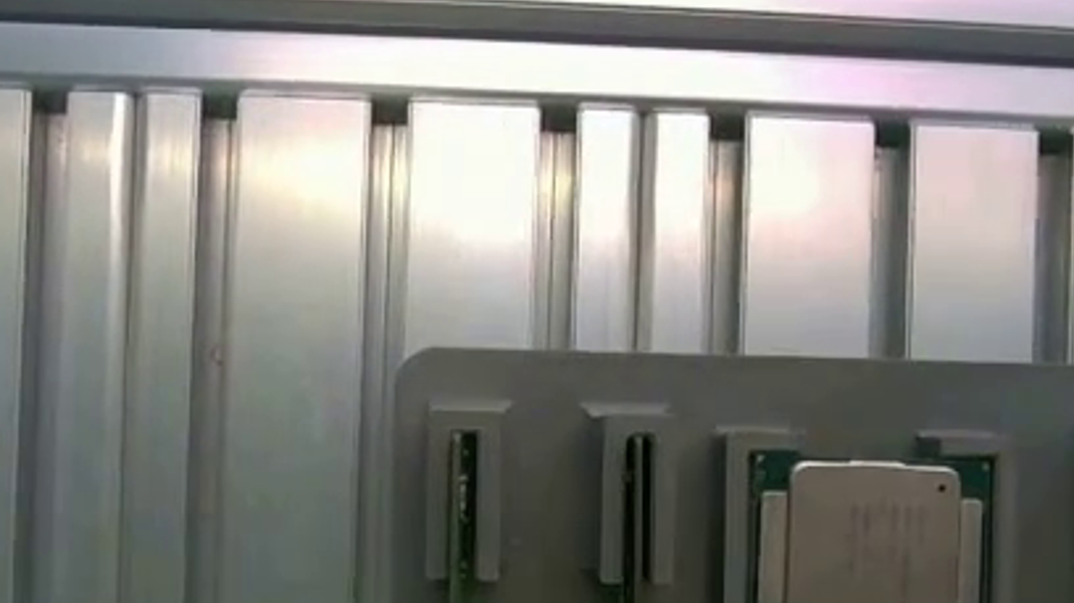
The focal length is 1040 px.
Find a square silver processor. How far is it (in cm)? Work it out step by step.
Position in the image: (877, 527)
Edge pixels: (789, 559), (957, 565)
Size in the image = √((957 − 789)² + (565 − 559)²) = 168 px
True size ≈ 3.7 cm
Depth = focal length × true size / size in the image = 1040 × 3.7 / 168 = 22.9 cm
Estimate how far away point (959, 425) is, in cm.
23.9
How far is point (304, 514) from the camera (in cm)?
24.2
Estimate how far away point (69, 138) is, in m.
0.24
